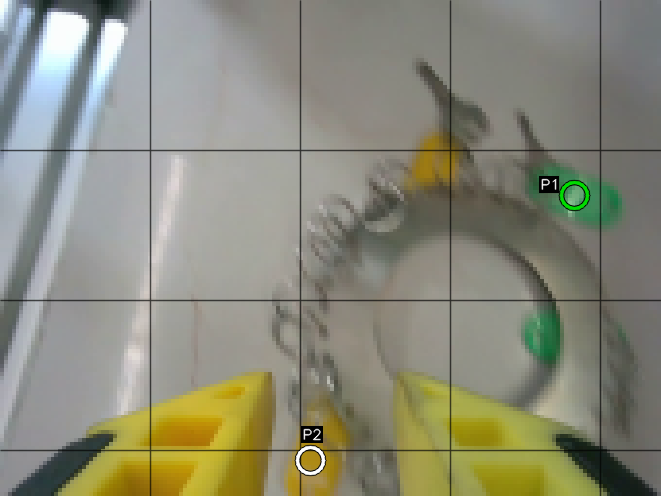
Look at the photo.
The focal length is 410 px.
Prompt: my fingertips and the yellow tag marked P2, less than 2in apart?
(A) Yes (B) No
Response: (B) No

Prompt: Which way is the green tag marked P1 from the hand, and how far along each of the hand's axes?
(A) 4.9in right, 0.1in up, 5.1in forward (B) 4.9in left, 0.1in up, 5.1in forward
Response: (A) 4.9in right, 0.1in up, 5.1in forward

